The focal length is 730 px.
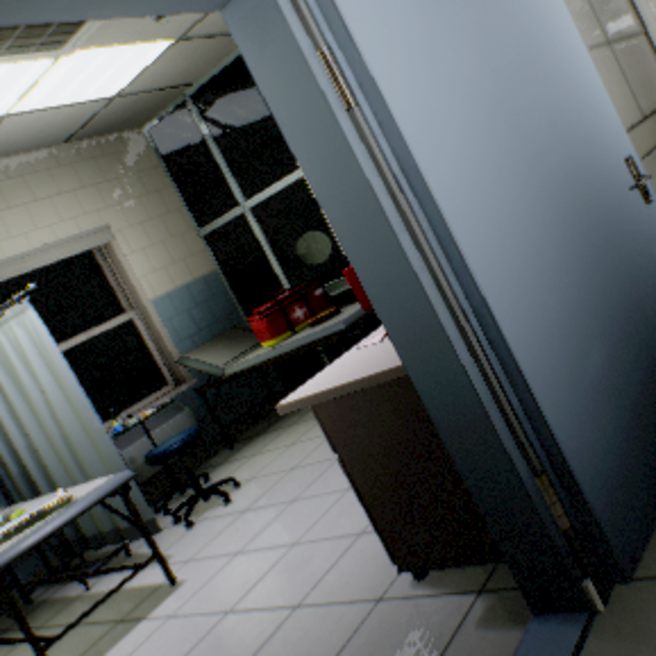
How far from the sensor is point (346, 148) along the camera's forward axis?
199 centimetres

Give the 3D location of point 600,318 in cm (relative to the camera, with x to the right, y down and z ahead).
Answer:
(95, -4, 241)

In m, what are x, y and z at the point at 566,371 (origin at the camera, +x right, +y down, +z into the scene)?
(0.75, 0.13, 2.21)

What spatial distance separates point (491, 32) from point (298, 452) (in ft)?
13.0

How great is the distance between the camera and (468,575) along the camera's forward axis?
276 cm

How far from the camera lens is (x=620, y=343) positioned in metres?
2.46

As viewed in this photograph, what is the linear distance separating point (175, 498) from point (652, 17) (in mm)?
5318

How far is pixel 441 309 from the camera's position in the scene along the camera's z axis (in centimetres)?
205

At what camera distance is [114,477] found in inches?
168

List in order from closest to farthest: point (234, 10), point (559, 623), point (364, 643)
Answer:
point (234, 10) → point (559, 623) → point (364, 643)

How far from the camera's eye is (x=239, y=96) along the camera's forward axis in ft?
22.6

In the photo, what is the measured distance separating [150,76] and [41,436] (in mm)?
3112

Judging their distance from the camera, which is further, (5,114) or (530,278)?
(5,114)

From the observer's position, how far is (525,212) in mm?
2282

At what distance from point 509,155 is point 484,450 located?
0.95 m

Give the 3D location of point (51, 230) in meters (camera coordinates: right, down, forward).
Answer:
(-2.44, -0.92, 6.90)

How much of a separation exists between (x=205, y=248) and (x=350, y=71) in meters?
6.13

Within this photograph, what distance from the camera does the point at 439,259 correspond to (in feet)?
6.73

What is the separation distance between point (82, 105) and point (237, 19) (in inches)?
187

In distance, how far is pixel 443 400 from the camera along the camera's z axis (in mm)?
2145

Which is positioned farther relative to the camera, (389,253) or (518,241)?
(518,241)

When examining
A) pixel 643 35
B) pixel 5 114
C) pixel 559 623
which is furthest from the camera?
pixel 5 114

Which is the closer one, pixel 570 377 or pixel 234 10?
pixel 234 10
